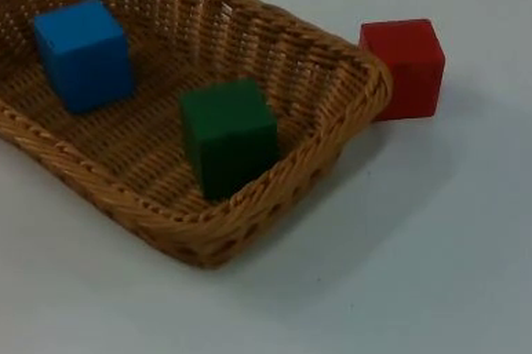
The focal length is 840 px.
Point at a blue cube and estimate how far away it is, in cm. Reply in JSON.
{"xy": [82, 40], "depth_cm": 55.8}
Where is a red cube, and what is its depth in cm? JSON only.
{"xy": [407, 44], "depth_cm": 56.8}
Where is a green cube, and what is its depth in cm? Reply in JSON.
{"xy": [232, 143], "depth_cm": 49.6}
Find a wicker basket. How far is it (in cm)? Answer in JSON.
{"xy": [197, 33], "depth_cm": 61.4}
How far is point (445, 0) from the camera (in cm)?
69.3
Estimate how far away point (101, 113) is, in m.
0.589
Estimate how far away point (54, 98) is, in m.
0.601
